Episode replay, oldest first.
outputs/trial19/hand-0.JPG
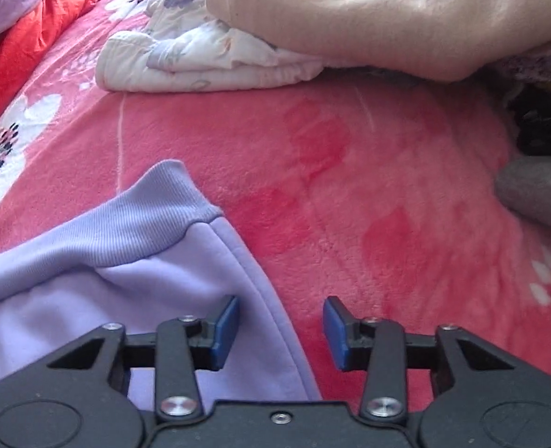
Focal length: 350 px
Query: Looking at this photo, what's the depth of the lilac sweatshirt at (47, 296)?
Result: about 17.4 cm
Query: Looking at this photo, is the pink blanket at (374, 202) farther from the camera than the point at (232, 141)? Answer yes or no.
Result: no
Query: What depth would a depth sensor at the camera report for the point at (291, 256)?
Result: about 19.4 cm
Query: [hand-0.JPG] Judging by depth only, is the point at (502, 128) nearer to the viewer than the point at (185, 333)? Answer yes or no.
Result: no
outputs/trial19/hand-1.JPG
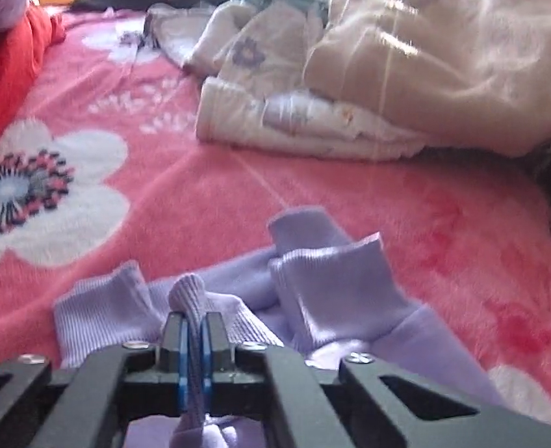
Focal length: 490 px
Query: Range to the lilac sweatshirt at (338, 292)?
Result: about 26.6 cm
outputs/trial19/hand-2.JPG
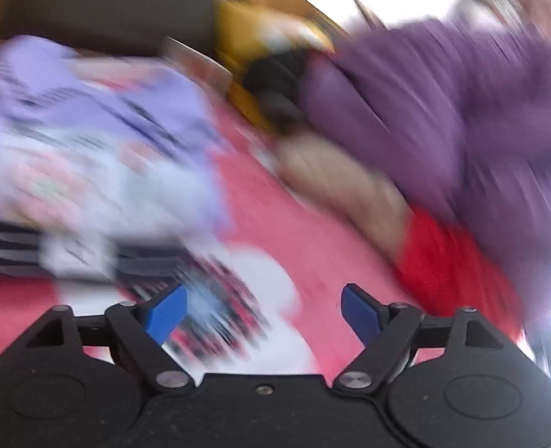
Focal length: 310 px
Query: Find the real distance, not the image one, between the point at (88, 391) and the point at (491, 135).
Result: about 71.2 cm
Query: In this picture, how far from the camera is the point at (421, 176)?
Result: about 50.3 cm
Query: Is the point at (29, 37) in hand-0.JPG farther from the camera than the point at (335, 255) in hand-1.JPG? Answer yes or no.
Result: yes
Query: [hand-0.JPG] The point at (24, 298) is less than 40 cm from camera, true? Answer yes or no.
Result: yes
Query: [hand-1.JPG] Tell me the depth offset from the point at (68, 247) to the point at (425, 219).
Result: about 9.5 cm
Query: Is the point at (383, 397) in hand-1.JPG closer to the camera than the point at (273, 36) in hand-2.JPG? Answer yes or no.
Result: yes
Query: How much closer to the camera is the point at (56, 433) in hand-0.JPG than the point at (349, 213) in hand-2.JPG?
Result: 49.6 cm
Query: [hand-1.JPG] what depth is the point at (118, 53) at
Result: about 61.9 cm
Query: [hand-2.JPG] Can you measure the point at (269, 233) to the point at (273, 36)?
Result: about 53.5 cm
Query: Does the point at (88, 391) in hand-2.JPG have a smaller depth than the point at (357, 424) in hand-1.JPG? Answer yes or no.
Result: yes
